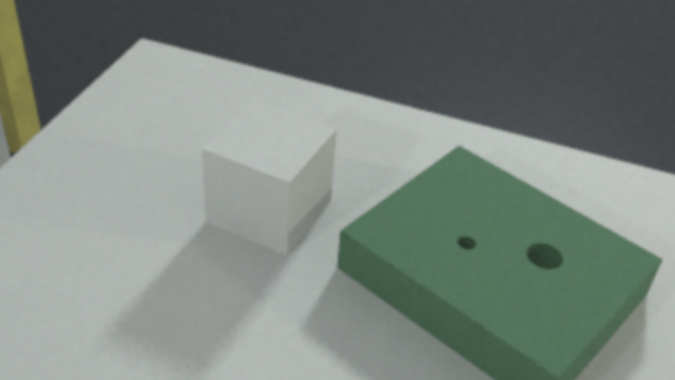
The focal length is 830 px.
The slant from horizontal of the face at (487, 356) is 90°.
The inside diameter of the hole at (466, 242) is 0.011 m.
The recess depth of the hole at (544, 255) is 0.010 m.
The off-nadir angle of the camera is 49°.
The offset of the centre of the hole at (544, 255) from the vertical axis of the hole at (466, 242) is 0.045 m.
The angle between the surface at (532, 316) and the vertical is 90°.
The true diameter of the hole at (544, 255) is 0.021 m.
